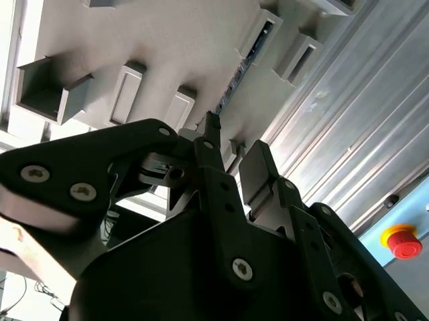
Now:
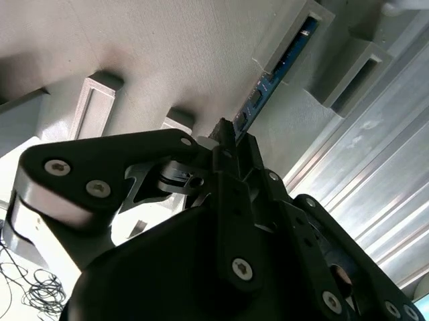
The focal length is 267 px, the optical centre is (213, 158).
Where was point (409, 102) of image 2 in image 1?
[346, 77]
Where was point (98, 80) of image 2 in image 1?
[131, 67]
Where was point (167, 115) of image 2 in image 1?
[177, 90]
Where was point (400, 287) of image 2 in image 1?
[358, 224]
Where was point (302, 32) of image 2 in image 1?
[264, 31]
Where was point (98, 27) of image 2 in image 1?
[129, 31]
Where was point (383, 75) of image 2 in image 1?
[326, 58]
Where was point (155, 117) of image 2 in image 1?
[168, 92]
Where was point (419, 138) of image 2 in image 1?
[358, 103]
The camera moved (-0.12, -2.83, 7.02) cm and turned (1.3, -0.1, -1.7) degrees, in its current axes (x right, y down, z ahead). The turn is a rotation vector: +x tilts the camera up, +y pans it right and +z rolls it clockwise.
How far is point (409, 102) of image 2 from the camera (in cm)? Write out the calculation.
Same point in image 1: (346, 77)
Lens distortion: small
Corrected for the turn = (346, 77) rotated by (-1.3, 0.1, 1.7) degrees = (348, 87)
Parallax in x = 348 - 409 = -61 px
Pixels from centre = 348 - 213 = 135 px
Depth = (focal length · move right - pixels from centre · move ahead) / parallax = (267 · (-0.12) - 135 · 7.02) / (-61) = (-32.04 - 947.7) / (-61) = -979.74 / (-61) = 16.1 cm
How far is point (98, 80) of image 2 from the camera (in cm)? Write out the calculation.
Same point in image 1: (131, 67)
Lens distortion: small
Corrected for the turn = (131, 67) rotated by (-1.3, 0.1, 1.7) degrees = (135, 71)
Parallax in x = 135 - 98 = 37 px
Pixels from centre = 135 - 213 = -78 px
Depth = (focal length · move right - pixels from centre · move ahead) / parallax = (267 · (-0.12) - (-78) · 7.02) / 37 = (-32.04 - (-547.56)) / 37 = 515.52 / 37 = 13.9 cm
